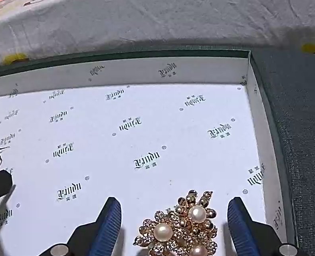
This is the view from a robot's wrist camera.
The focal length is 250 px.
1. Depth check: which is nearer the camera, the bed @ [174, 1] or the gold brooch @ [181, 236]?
the gold brooch
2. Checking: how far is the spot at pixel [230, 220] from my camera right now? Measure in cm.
approx. 11.1 centimeters
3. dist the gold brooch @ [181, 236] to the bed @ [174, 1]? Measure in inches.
approx. 13.5 inches
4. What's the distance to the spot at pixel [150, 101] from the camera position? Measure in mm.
approx. 221 millimeters
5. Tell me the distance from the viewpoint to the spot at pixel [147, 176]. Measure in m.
approx. 0.162 meters
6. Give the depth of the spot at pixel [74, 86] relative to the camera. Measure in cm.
approx. 25.8 centimeters
